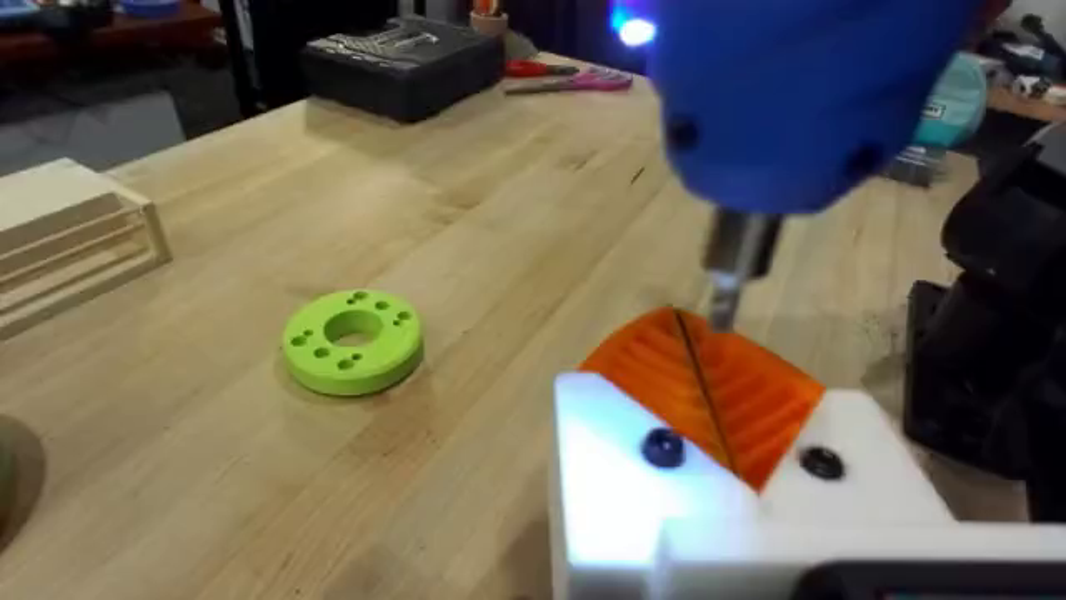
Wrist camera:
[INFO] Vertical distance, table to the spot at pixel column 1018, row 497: 0 centimeters
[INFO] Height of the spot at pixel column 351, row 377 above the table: 2 centimeters
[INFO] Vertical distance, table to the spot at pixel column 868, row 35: 27 centimeters
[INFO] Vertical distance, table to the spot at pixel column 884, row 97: 26 centimeters
